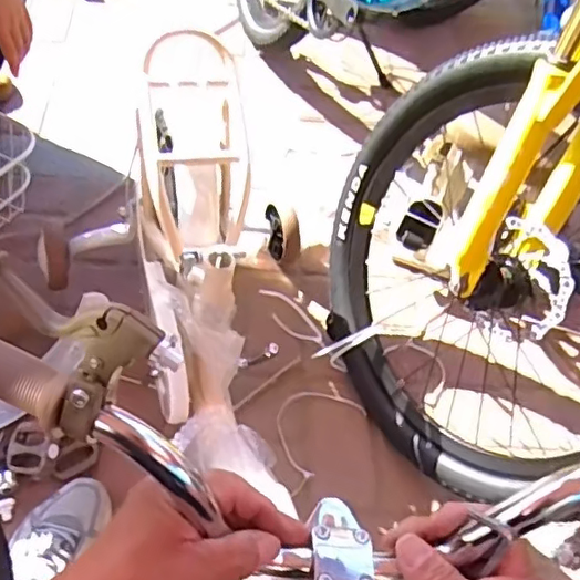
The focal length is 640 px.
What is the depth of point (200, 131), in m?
0.741
